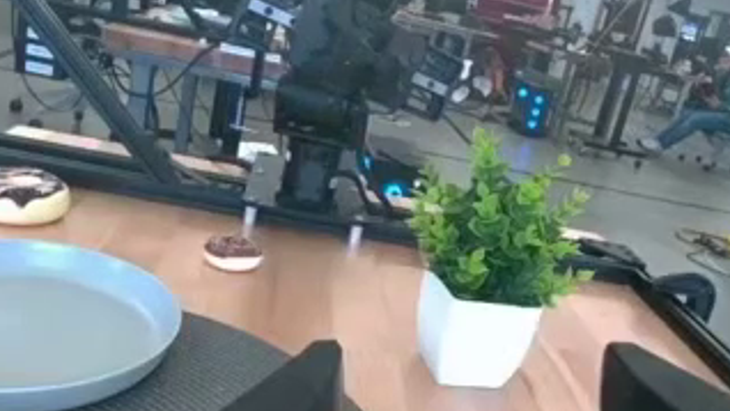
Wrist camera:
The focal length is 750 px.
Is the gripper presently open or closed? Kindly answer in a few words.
The gripper is open.
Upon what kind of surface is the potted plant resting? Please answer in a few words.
A light wood-toned tabletop.
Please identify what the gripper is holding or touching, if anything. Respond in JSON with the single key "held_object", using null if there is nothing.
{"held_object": null}
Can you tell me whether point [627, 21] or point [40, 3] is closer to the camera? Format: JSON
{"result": "point [40, 3]"}
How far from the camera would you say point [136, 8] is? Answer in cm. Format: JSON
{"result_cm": 228.1}
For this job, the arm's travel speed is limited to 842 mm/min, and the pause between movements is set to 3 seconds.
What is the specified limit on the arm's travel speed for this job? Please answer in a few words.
842 mm/min.
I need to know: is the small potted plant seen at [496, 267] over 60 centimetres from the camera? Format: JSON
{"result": false}
